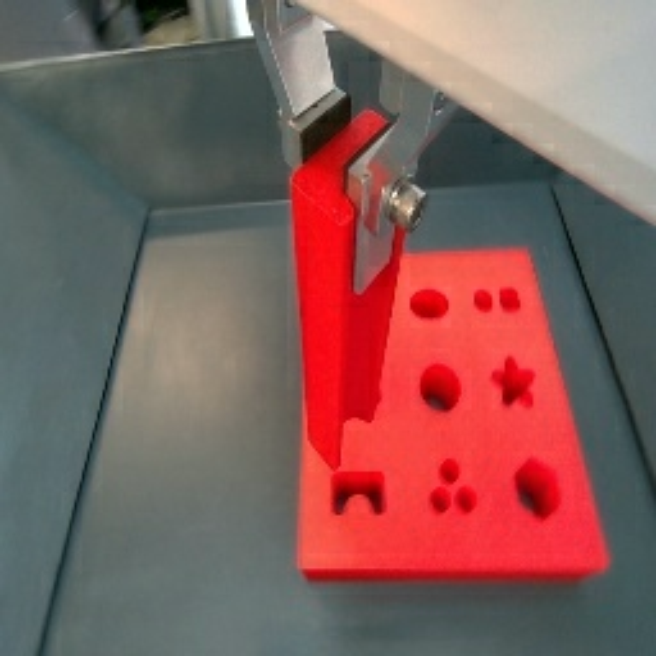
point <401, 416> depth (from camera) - 14 inches
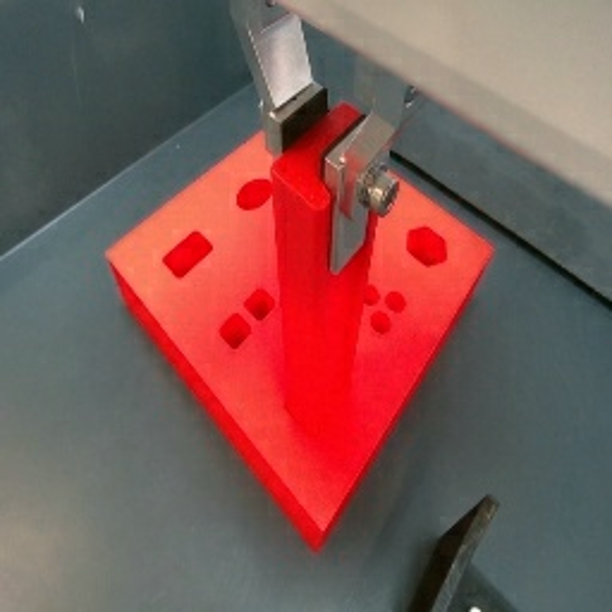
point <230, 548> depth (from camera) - 10 inches
